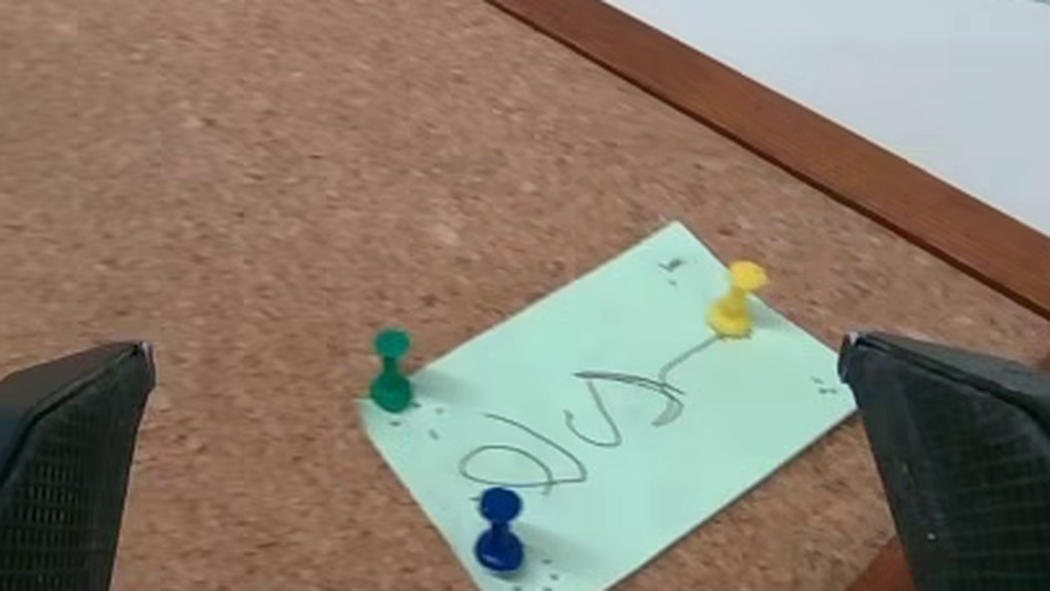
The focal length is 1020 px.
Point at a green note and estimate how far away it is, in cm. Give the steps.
Position in the image: (618, 421)
Opposite edges: (534, 304), (695, 530)
Apparent size = sqrt((695 - 534)**2 + (530 - 304)**2) = 277 px
Physical size ~ 5.0 cm
Distance = focal length * physical size / apparent size = 1020 * 5.0 / 277 = 18.4 cm
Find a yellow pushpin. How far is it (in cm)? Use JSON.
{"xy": [737, 296], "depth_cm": 17.8}
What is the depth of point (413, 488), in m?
0.17
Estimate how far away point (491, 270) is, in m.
0.20
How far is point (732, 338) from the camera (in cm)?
18.3
